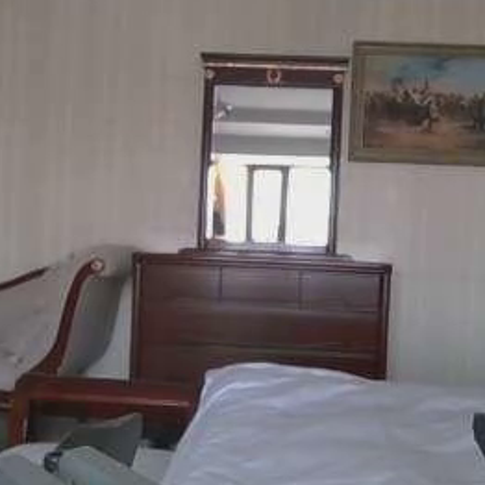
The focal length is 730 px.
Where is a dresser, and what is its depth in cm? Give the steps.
Position in the image: (211, 308)
Edge pixels: (132, 318), (387, 318)
Size in pixels = 387 - 132 = 255 px
Real size ≈ 114.8 cm
Depth = focal length × real size / size in pixels = 730 × 114.8 / 255 = 328.6 cm
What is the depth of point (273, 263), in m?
3.281
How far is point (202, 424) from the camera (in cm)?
135.9
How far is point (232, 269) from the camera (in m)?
3.284
